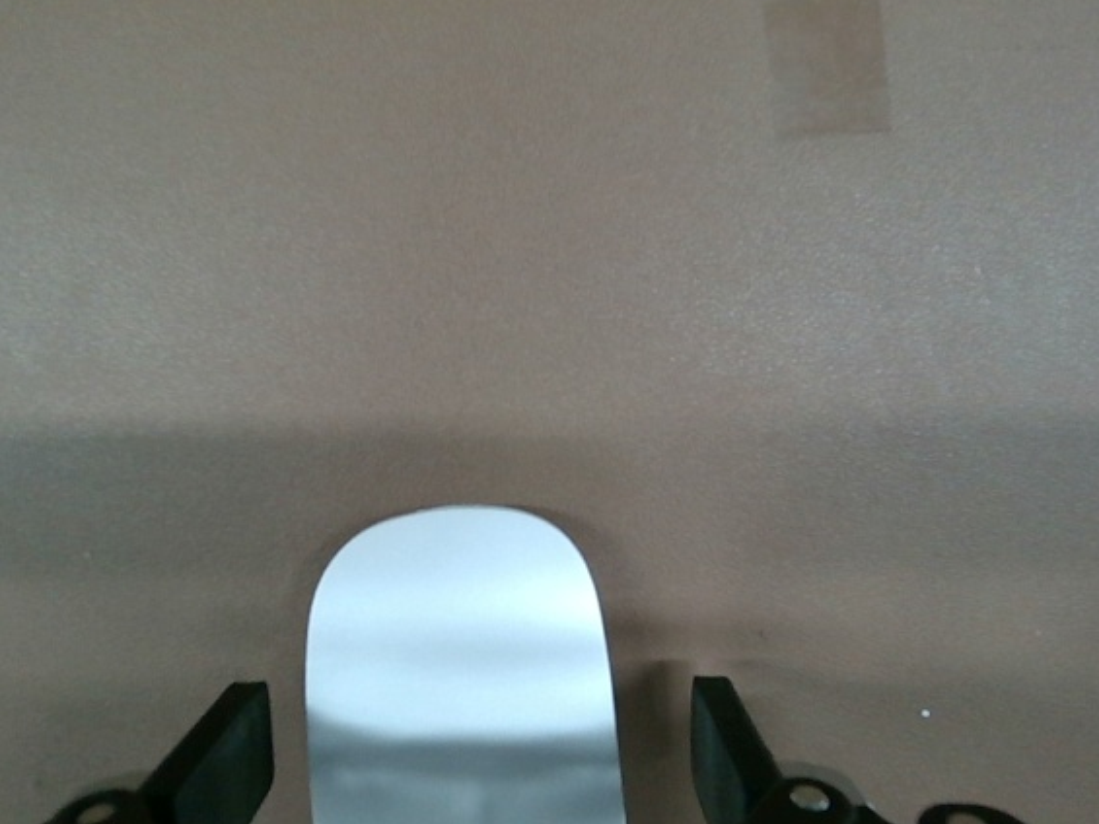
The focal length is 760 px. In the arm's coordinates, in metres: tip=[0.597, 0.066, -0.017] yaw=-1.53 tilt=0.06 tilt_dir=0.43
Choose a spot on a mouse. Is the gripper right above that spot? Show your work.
Mouse: pixel (460, 698)
Where the gripper would land: (483, 697)
Offset right in the image ≈ -0.003 m
Offset up in the image ≈ 0.009 m
Image right, in the arm's axes = (cos(yaw), sin(yaw)) = (cos(-1.53), sin(-1.53)) = (0.041, -0.999)
Image up, in the arm's axes = (-sin(yaw), cos(yaw)) = (0.999, 0.041)
Move = offset right × image right + offset up × image up = -0.003 × (0.041, -0.999) + 0.009 × (0.999, 0.041) = (0.009, 0.003) m
New position = tip + move = (0.597, 0.066) + (0.009, 0.003) = (0.606, 0.069) m
Length of the move = √(0.009² + 0.003²) = 0.009 m
Lined up (within 0.02 m)? 0.009 < 0.02, so yes
